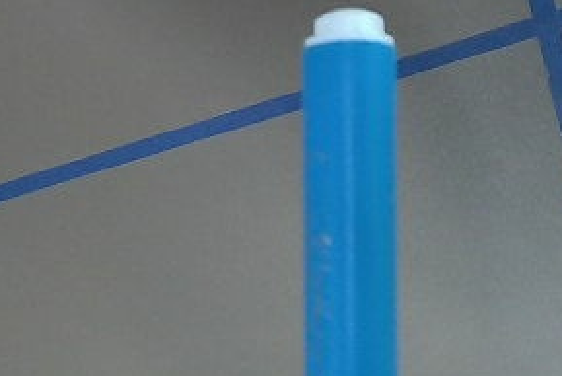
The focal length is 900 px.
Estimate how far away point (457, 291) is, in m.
0.485
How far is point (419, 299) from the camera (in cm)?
49.0
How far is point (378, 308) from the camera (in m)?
0.127
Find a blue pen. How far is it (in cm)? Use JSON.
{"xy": [347, 57], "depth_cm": 12.7}
